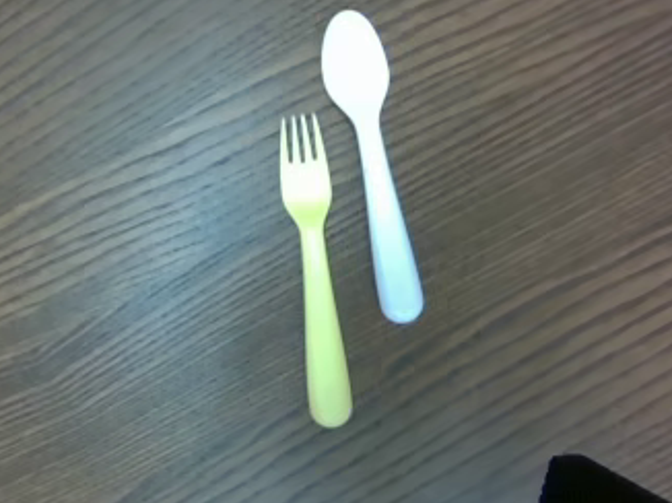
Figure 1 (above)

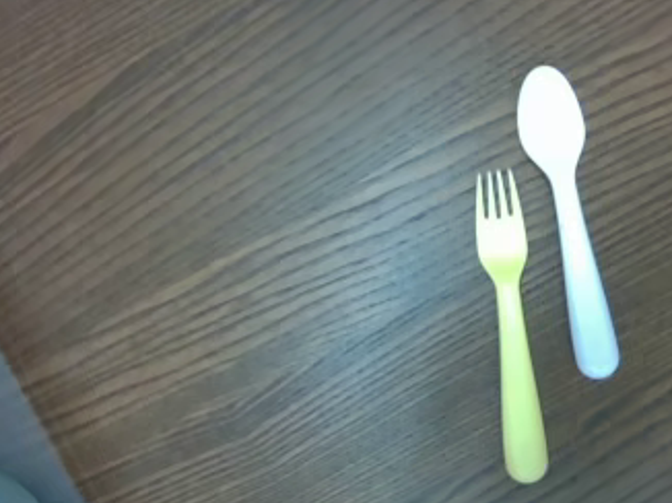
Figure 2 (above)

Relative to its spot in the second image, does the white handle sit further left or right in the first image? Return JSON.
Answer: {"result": "left"}
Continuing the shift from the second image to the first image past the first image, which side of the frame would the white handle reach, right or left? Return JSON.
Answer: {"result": "left"}
